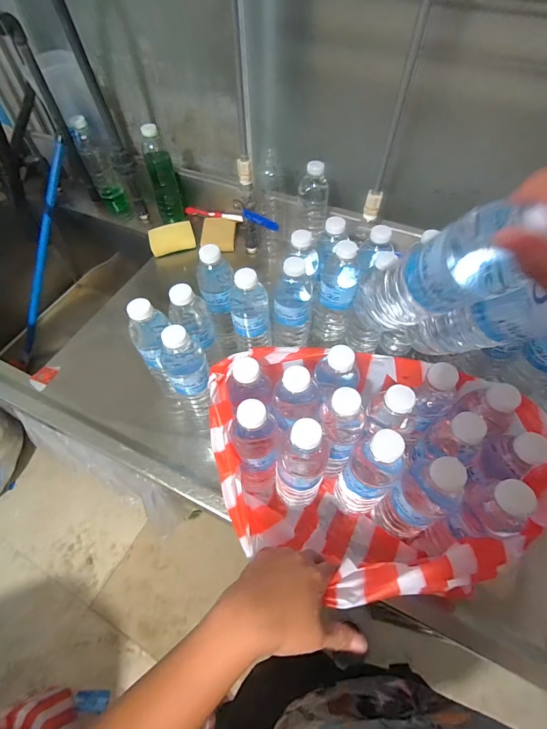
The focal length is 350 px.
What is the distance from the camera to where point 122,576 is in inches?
45.50

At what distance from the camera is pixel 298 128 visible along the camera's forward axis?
0.719 m

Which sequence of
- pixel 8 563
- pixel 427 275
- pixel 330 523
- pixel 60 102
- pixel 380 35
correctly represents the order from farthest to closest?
pixel 8 563, pixel 60 102, pixel 380 35, pixel 427 275, pixel 330 523

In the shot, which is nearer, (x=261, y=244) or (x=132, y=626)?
(x=261, y=244)

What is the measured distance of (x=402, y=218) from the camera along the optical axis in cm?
74.1

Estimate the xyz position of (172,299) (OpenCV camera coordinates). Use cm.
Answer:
(-13.6, -8.8, 46.9)

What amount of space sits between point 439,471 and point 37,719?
1177mm

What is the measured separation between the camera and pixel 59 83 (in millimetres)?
781

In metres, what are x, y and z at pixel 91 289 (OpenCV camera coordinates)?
(-0.670, -0.276, 1.276)

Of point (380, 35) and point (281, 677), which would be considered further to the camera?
point (380, 35)

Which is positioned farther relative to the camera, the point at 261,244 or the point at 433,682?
the point at 433,682

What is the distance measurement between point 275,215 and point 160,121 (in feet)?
1.413

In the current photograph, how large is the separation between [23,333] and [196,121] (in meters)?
0.771

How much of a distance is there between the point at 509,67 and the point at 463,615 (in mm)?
959

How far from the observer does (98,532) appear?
4.126 feet

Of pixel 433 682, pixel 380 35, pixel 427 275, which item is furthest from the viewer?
pixel 433 682

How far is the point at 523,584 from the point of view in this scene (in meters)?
0.441

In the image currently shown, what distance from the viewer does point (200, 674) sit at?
270 millimetres

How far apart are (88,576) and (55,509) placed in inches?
11.47

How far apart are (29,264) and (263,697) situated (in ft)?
3.813

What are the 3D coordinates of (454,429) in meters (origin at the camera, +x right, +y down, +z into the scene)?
(0.191, 0.069, 0.365)

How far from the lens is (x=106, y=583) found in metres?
1.151

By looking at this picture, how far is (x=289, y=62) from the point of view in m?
0.652
